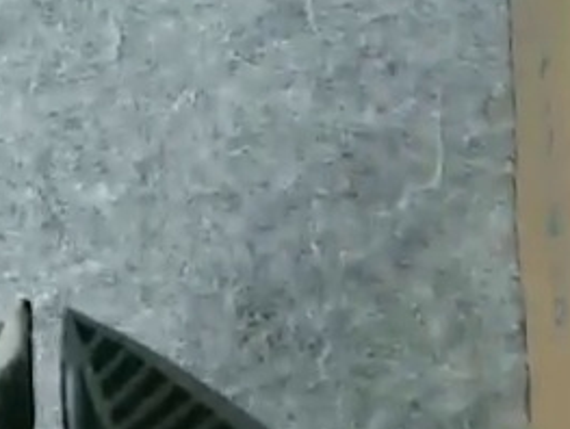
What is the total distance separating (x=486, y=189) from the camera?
0.25 m

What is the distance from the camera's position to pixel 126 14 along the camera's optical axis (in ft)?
0.86

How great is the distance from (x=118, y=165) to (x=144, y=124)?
13 mm

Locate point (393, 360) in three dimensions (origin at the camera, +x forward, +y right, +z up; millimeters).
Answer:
(235, 25, -34)

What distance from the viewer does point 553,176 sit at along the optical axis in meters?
0.23

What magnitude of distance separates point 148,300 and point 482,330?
79 millimetres

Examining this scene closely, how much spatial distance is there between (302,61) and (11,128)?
78 mm

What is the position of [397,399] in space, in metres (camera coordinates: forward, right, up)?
(0.232, 0.025, -0.043)

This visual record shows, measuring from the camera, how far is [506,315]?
0.24 metres

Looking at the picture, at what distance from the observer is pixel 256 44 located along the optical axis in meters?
0.26

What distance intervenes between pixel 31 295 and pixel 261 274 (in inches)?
2.20

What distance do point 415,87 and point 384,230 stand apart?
41mm

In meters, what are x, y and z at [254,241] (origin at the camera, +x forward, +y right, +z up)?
(0.241, -0.007, -0.007)

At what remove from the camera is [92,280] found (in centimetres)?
23.4

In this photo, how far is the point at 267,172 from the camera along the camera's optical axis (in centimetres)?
24.8

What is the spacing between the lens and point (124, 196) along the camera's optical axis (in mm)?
242

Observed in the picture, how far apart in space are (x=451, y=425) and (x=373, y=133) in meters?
0.07

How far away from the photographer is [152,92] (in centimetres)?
25.3
